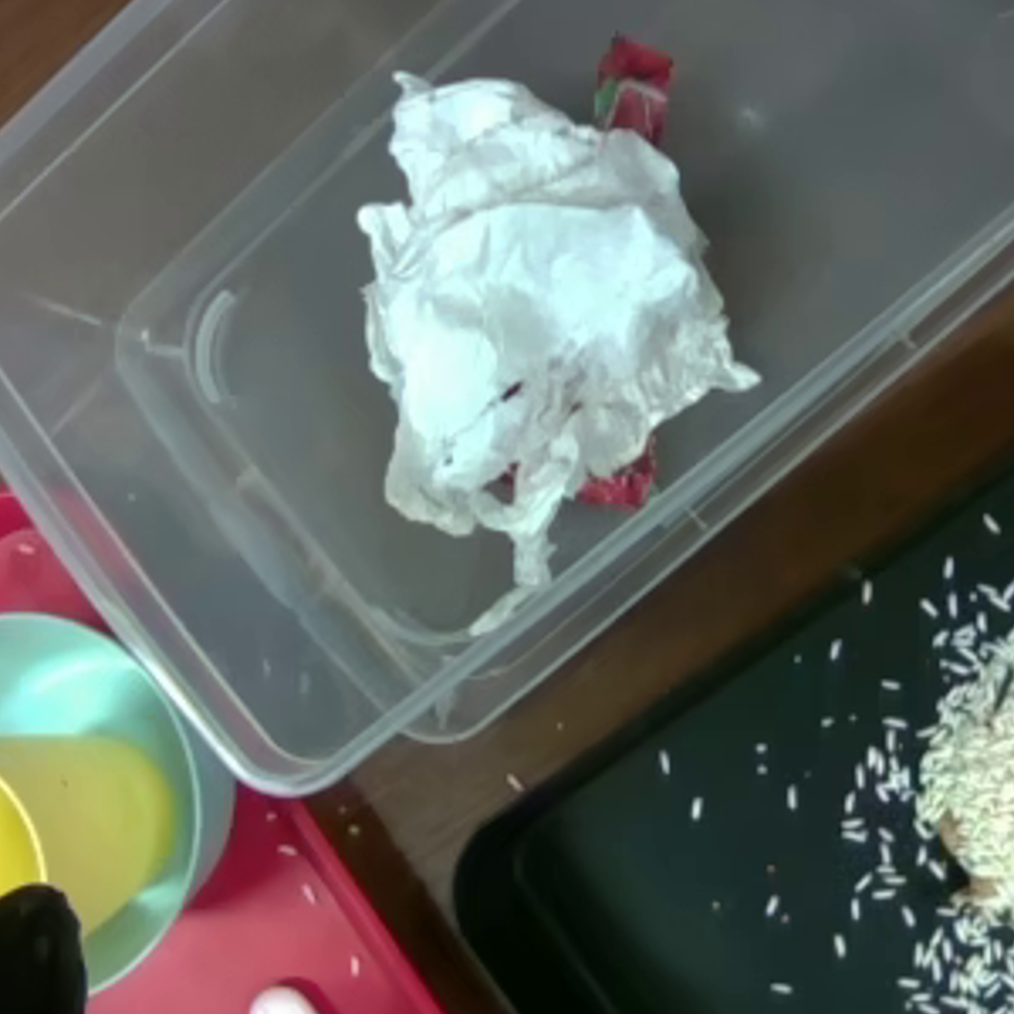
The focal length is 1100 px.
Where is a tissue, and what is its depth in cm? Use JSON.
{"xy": [532, 309], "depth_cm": 31.4}
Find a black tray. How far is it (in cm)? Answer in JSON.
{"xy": [684, 917], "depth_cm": 34.8}
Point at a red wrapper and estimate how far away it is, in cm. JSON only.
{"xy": [633, 79], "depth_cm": 32.2}
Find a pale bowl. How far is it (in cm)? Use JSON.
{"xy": [72, 697], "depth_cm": 37.2}
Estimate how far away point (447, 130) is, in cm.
31.0
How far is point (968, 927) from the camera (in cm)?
33.4
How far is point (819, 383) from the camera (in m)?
0.252
